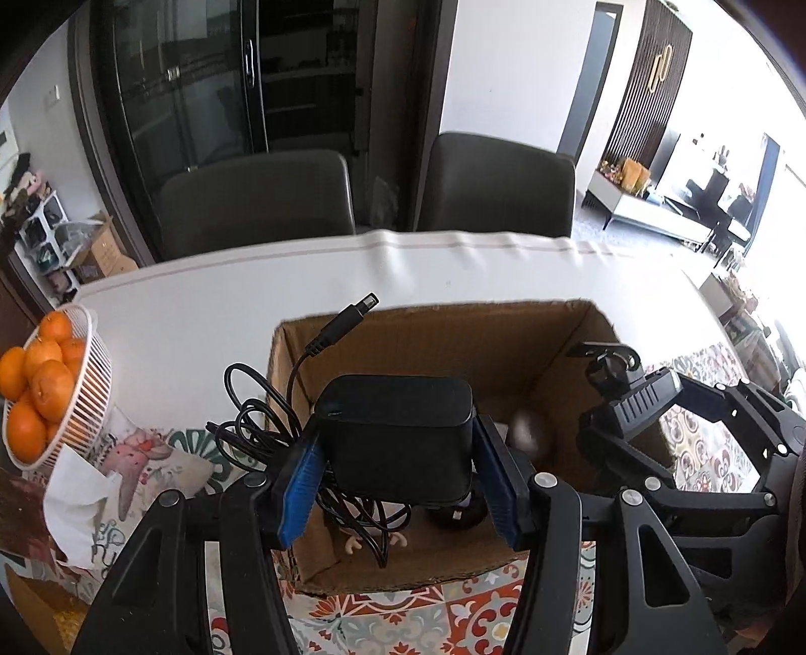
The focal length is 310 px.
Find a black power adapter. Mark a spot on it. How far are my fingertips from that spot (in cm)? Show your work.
Where the fingertips would meet: at (398, 423), depth ~ 13.1 cm
Black power adapter: at (396, 435), depth ~ 9.6 cm
Forward = object depth - fingertip depth = 9.6 - 13.1 = -3.5 cm
Right of the fingertips ~ -0.1 cm
Down from the fingertips ~ -0.5 cm
Distance = sqrt(forward**2 + right**2 + down**2) = sqrt((-3.5)**2 + (-0.1)**2 + (-0.5)**2) = 3.5 cm
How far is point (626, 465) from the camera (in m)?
0.095
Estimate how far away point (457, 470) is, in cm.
9.7
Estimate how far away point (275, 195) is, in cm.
44.6
